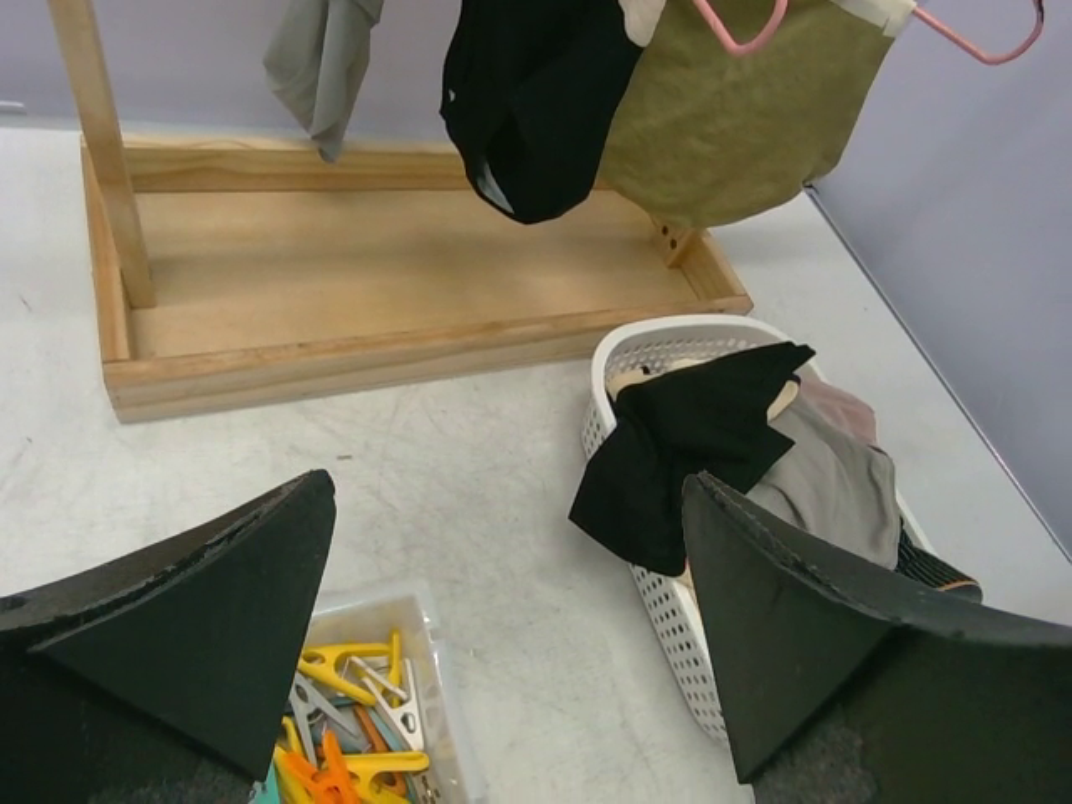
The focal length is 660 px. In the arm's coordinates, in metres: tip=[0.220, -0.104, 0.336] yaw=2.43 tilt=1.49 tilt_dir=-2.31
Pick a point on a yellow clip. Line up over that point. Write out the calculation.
Yellow clip: pixel (322, 662)
Spot straight below the gripper: (359, 712)
Offset right in the image ≈ -0.027 m
Offset up in the image ≈ 0.025 m
Image right, in the arm's axes = (cos(yaw), sin(yaw)) = (cos(2.43), sin(2.43)) = (-0.757, 0.653)
Image up, in the arm's axes = (-sin(yaw), cos(yaw)) = (-0.653, -0.757)
Move = offset right × image right + offset up × image up = -0.027 × (-0.757, 0.653) + 0.025 × (-0.653, -0.757) = (0.004, -0.037) m
New position = tip + move = (0.220, -0.104) + (0.004, -0.037) = (0.224, -0.141) m
Length of the move = √(0.004² + (-0.037)²) = 0.037 m
Lined up to begin with (within 0.02 m)? 0.037 ≥ 0.02, so no
